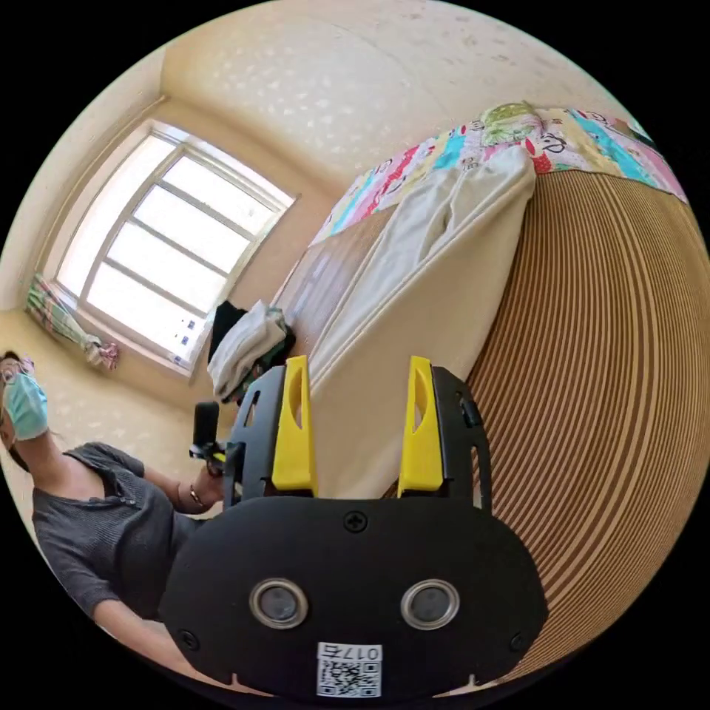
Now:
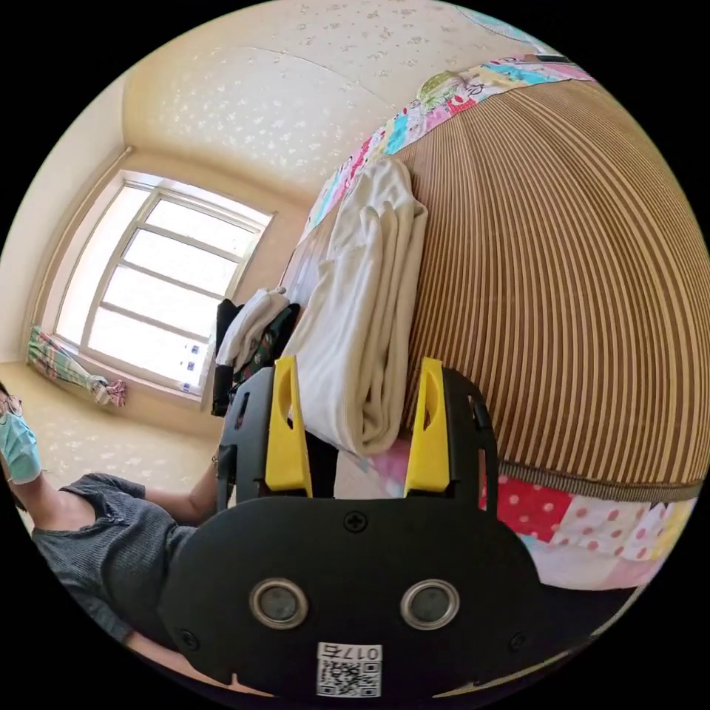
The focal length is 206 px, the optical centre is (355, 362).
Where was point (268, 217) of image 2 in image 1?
[291, 199]
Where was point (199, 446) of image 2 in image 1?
[182, 420]
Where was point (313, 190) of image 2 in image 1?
[343, 182]
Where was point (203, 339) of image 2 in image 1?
[200, 314]
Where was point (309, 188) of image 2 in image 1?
[340, 179]
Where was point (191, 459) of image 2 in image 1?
[173, 435]
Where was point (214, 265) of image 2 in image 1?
[225, 238]
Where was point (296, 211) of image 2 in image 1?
[320, 198]
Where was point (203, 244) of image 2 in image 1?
[217, 214]
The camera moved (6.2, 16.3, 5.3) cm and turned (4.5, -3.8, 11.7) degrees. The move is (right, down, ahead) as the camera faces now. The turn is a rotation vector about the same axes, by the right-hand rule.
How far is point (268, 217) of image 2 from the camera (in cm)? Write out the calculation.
Match in image 1: (291, 199)
Lens distortion: too large to triangulate
Depth ~ 149.7 cm
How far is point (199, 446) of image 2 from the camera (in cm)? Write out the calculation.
Match in image 1: (182, 420)
Lens distortion: too large to triangulate
Depth ~ 130.8 cm
